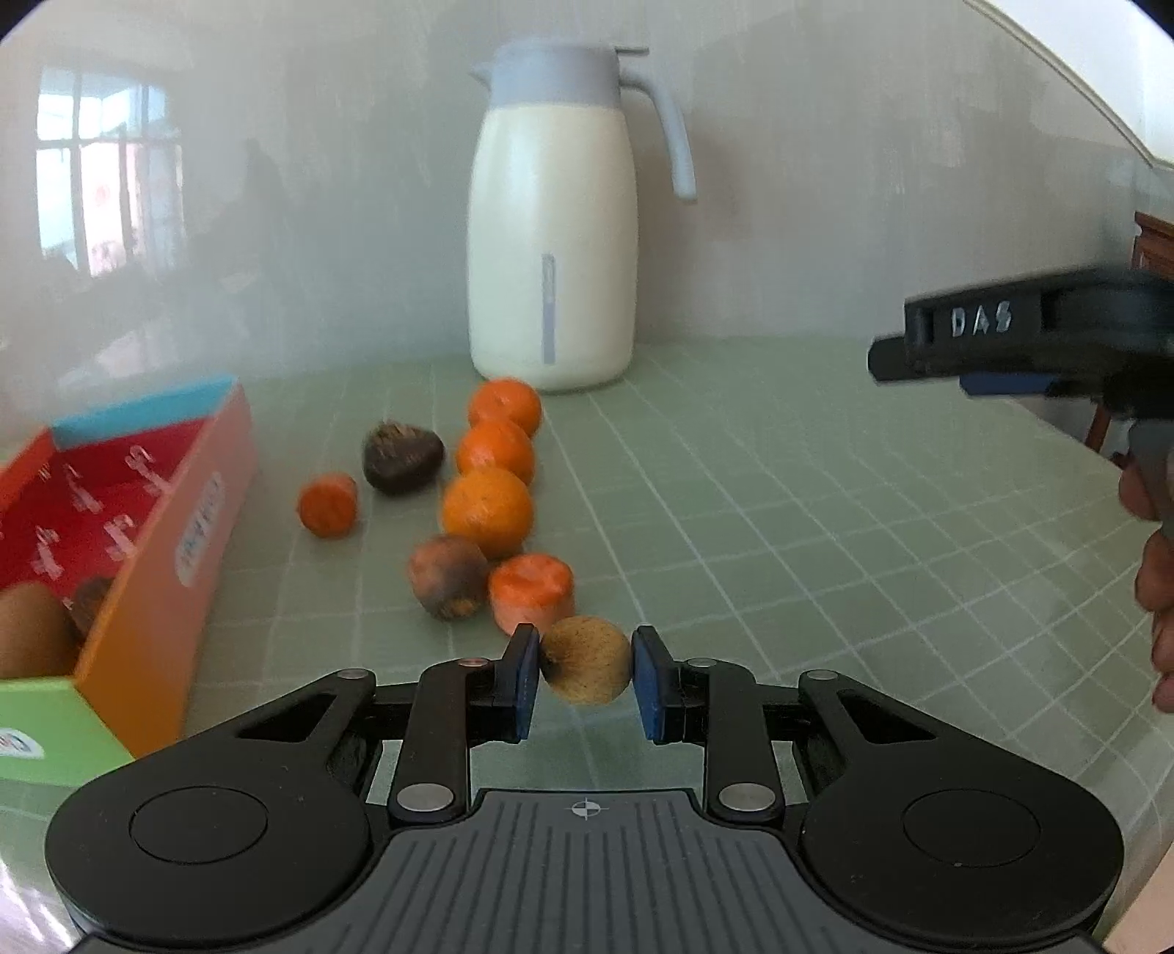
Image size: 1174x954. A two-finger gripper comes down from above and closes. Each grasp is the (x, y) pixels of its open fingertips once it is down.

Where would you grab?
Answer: [[345, 488], [463, 455]]

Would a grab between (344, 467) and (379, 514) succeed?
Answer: No

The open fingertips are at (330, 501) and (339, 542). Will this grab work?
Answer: Yes

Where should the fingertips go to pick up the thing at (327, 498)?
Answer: [[293, 531], [376, 510]]

